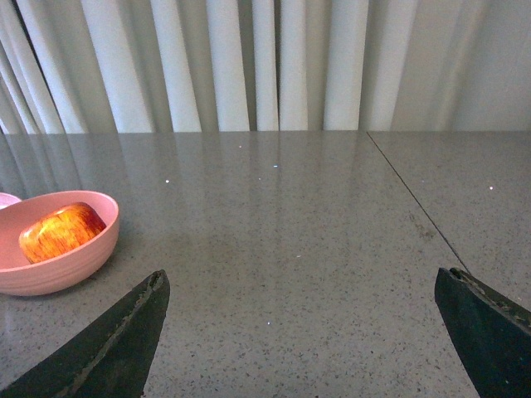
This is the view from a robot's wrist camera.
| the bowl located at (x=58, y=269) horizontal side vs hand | left |
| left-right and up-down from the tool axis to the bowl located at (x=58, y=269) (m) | 0.17 left, 0.11 down |
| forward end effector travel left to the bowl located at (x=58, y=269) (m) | 0.12 |
